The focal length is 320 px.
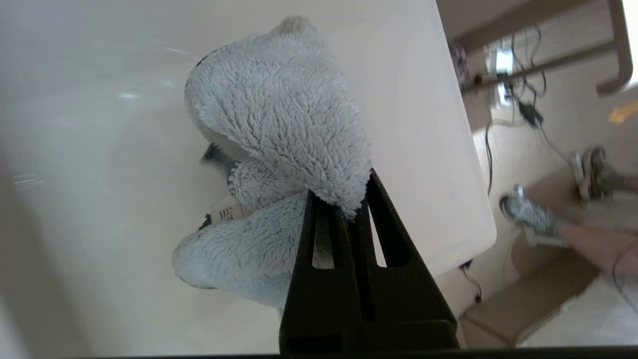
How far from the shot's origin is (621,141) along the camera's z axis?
1.600m

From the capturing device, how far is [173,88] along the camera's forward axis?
0.806 feet

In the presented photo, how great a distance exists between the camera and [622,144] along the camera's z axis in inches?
63.04

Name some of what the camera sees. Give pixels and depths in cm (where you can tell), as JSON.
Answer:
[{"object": "fluffy towel", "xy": [278, 114]}, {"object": "counter", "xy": [418, 100], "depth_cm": 31.2}]

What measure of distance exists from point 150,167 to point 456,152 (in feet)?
0.915

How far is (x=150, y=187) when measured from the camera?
0.790 feet

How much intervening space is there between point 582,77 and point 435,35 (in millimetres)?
1629

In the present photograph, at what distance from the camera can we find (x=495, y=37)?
1.090 metres

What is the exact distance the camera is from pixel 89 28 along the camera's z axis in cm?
22.8

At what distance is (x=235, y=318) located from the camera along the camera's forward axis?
10.43 inches

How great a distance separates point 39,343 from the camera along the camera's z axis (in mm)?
193

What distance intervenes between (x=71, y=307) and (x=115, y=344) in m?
0.041

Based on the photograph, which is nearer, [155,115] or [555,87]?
[155,115]

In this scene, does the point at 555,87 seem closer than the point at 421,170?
No

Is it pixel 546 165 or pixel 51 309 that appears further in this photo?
pixel 546 165

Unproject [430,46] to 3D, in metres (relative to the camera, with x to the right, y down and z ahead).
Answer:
(0.108, -0.132, 0.314)

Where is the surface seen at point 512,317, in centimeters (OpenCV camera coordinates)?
(75.7, 53.9, 126.7)

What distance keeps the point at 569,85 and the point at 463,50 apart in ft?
2.201
